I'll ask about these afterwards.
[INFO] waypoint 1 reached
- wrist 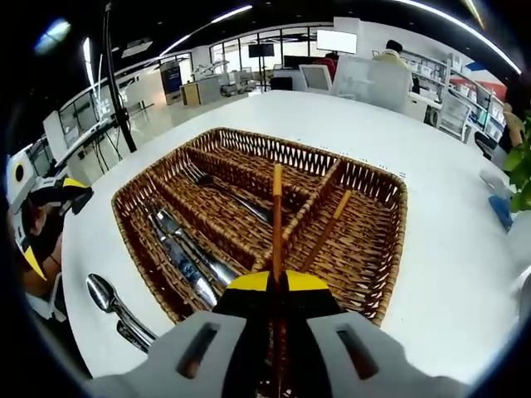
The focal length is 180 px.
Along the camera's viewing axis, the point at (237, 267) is six inches out.
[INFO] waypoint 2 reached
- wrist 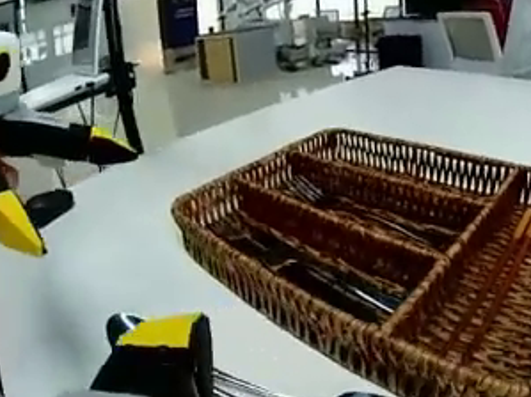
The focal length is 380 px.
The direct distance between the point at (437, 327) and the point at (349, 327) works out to three inches.
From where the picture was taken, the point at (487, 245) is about eleven inches away.
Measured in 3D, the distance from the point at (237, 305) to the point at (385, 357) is six inches.
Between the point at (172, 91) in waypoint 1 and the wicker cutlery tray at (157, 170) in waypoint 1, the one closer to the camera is the wicker cutlery tray at (157, 170) in waypoint 1.
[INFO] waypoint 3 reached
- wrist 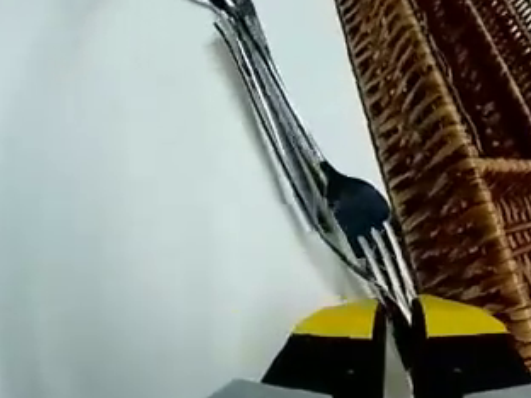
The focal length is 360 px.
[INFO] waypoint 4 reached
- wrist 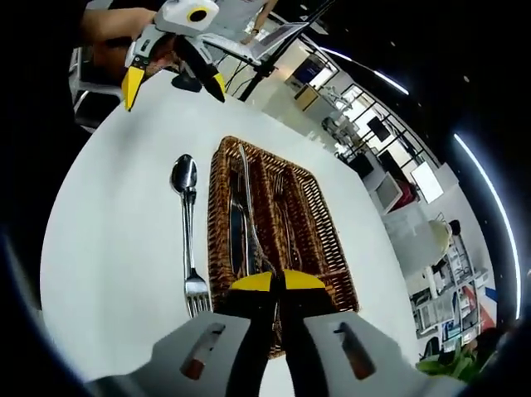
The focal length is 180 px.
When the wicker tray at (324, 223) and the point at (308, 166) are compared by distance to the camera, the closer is the wicker tray at (324, 223).
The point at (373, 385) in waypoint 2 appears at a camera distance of eight inches.
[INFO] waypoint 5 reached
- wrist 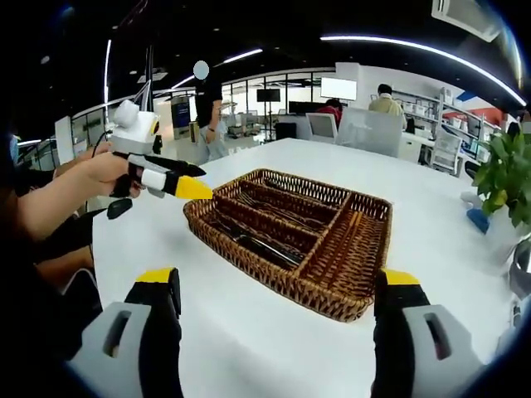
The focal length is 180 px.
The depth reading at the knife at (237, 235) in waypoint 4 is ten inches.
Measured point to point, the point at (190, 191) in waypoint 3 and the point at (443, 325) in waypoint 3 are four inches apart.
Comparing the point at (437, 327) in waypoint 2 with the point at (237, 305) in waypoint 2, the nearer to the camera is the point at (437, 327) in waypoint 2.
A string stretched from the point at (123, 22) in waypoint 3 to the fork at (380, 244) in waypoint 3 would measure six inches.
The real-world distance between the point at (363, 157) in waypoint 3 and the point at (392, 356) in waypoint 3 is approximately four inches.
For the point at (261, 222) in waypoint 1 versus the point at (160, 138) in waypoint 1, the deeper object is the point at (160, 138) in waypoint 1.
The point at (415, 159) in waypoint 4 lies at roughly one hundred forty-seven inches from the camera.
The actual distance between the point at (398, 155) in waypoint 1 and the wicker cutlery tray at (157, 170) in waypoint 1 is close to nineteen inches.
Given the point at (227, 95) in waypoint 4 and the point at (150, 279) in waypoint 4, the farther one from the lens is the point at (227, 95) in waypoint 4.
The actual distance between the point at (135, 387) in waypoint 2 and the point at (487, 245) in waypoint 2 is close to twelve inches.
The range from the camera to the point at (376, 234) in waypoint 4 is twenty-seven inches.
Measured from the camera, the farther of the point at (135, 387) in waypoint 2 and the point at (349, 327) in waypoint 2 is the point at (349, 327) in waypoint 2.
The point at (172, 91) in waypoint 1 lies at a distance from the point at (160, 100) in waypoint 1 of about nineteen inches.
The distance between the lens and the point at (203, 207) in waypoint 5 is fourteen inches.
